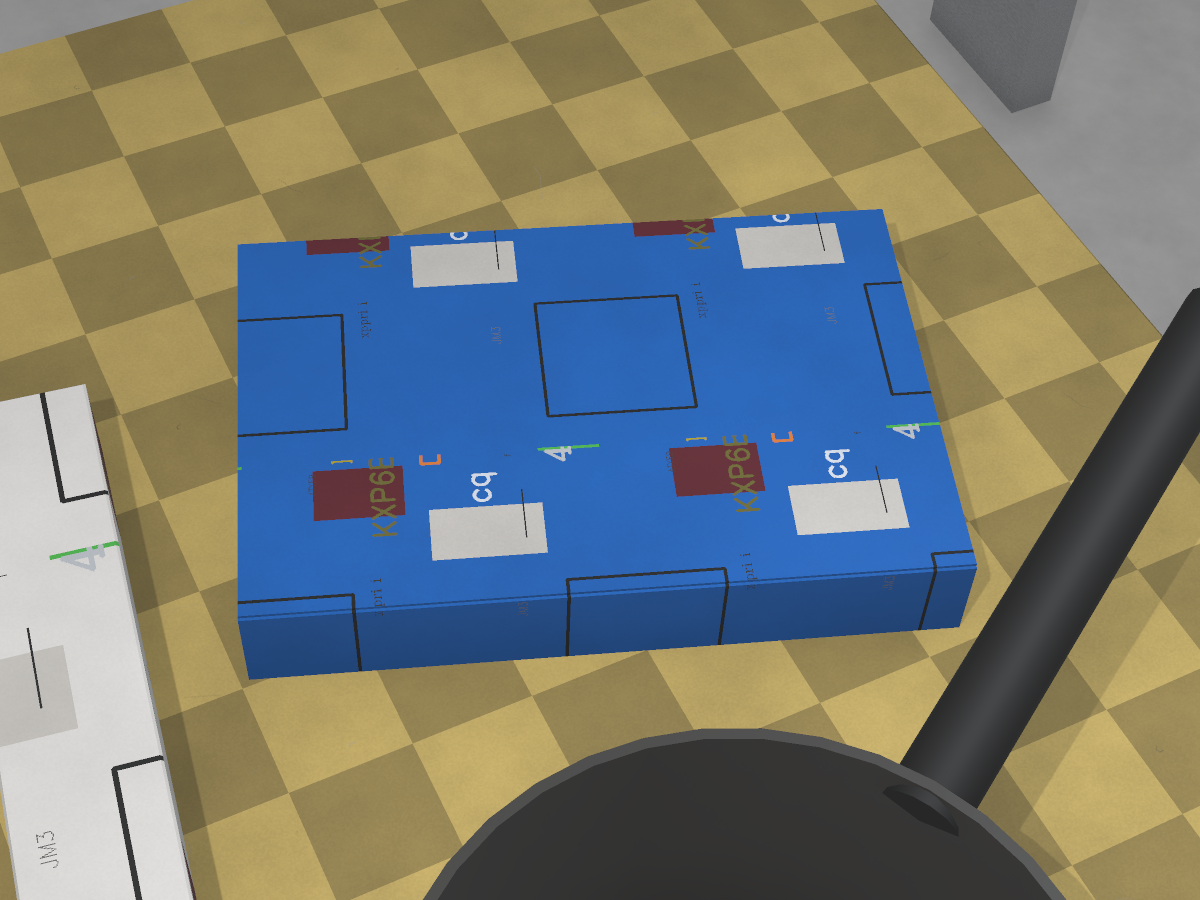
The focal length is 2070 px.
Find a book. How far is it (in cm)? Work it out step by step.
Position in the image: (585, 444)
Endpoints: (237, 462), (935, 411)
Size in the image = sqrt((935 - 237)^2 + (462 - 411)^2) = 700 px
True size ≈ 22.0 cm
Distance from the camera = focal length * true size / size in the image = 2070 * 22.0 / 700 = 65.1 cm
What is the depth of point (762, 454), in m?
0.645
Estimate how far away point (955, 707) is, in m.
0.516
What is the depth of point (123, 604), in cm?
59.9
